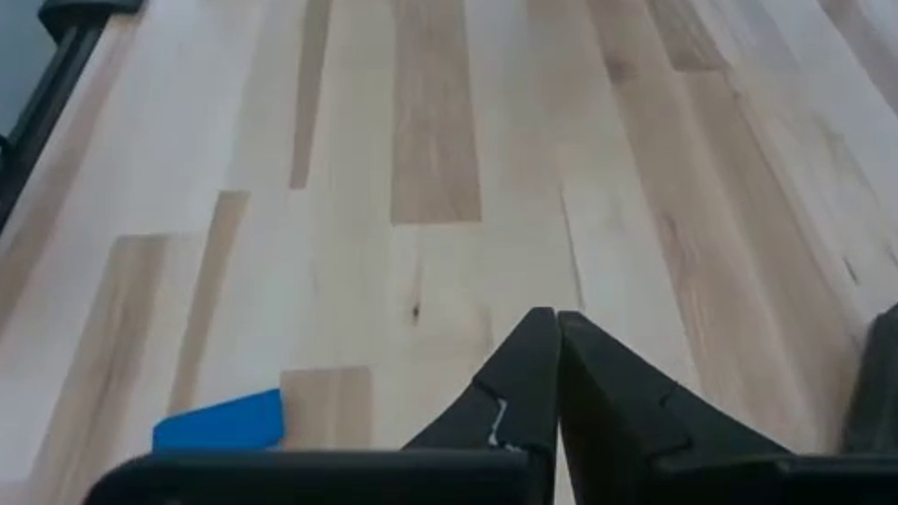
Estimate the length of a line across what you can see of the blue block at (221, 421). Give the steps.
Actual size: about 4.9 cm
Edge pixels: (155, 425), (284, 418)
Size in the image = sqrt((284 - 155)^2 + (425 - 418)^2) = 129 px
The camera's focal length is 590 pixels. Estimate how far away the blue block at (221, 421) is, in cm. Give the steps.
Depth = focal length * actual size / size in the image = 590 * 4.9 / 129 = 22.4 cm
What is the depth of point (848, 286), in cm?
28.7
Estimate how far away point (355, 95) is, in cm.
35.0
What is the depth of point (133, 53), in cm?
36.3
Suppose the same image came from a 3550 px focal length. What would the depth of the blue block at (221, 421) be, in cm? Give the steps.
Depth = focal length * actual size / size in the image = 3550 * 4.9 / 129 = 134.8 cm
